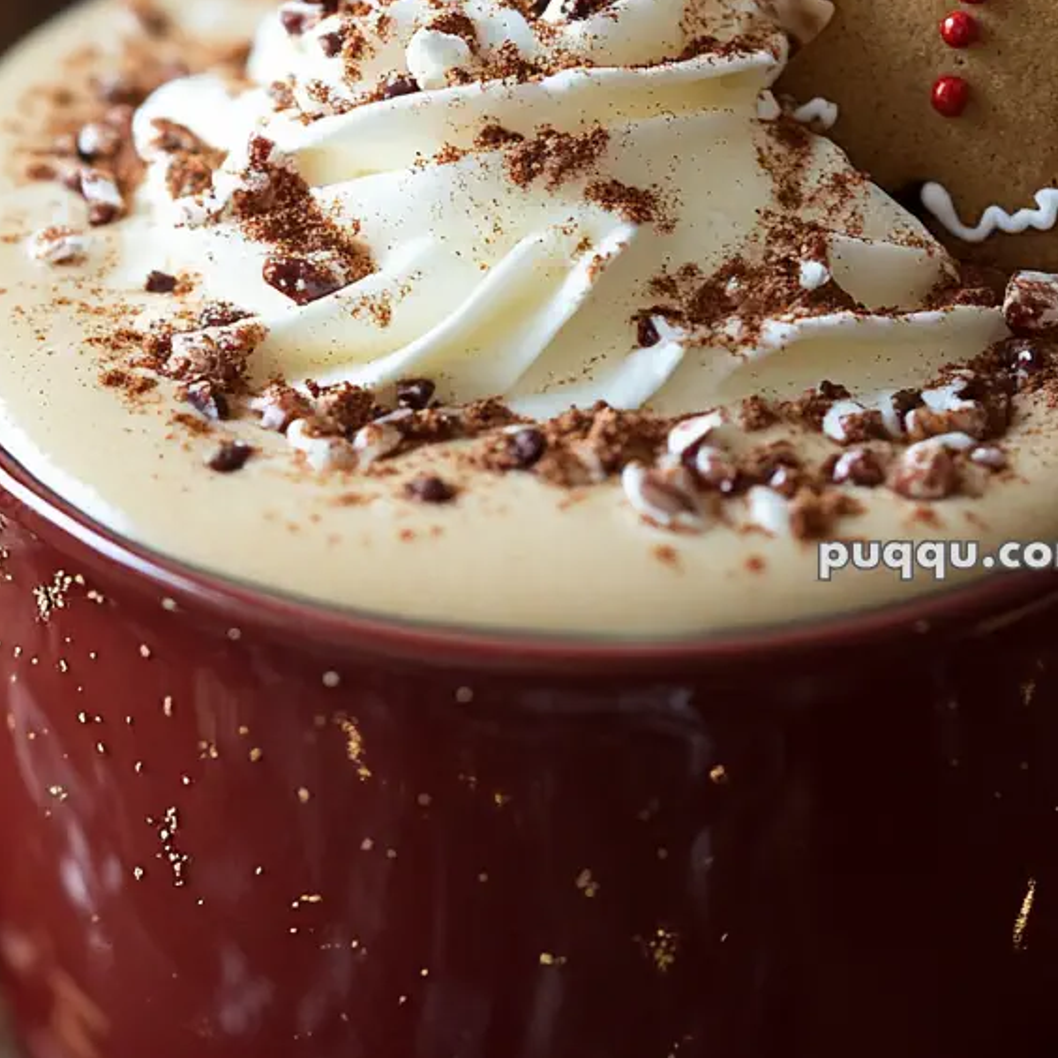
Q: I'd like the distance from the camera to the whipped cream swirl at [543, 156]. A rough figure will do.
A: Looks like 32 centimetres.
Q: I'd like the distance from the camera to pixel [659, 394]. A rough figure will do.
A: Looks like 31 centimetres.
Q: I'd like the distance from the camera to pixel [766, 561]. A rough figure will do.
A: Looks like 30 centimetres.
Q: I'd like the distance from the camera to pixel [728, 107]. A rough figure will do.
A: Looks like 32 centimetres.
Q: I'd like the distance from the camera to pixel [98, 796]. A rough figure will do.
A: Looks like 32 centimetres.
